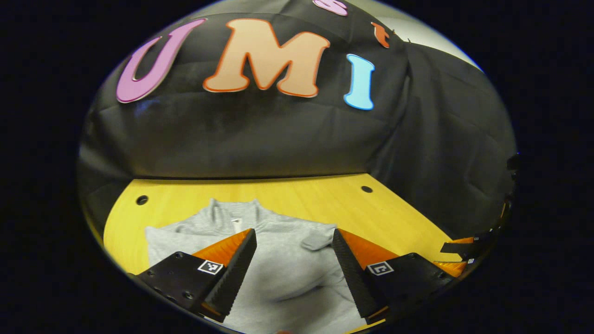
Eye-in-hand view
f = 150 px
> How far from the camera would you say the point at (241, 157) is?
approximately 446 mm
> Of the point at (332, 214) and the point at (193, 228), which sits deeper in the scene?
the point at (332, 214)
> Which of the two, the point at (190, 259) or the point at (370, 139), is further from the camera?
the point at (370, 139)
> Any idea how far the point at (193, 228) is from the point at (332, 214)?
approximately 378 mm
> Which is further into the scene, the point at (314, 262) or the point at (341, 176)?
the point at (341, 176)
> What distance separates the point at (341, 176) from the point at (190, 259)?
approximately 676 mm
